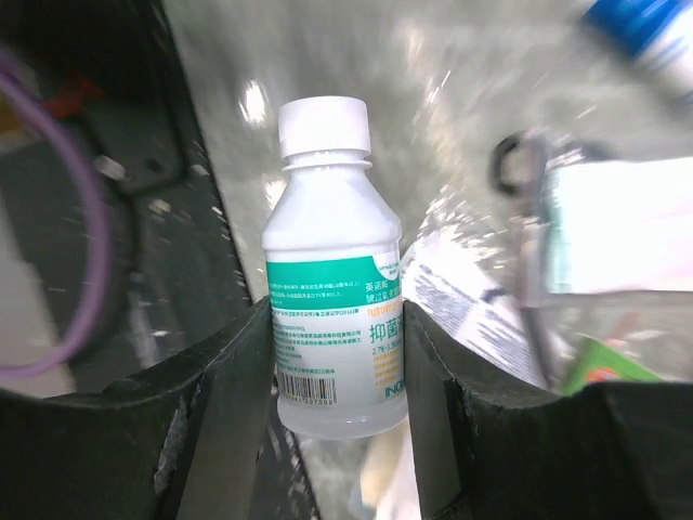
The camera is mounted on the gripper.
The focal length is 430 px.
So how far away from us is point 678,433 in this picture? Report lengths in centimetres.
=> 3.1 cm
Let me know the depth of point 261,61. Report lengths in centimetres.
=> 23.6 cm
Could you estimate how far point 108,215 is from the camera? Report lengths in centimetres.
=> 24.3 cm
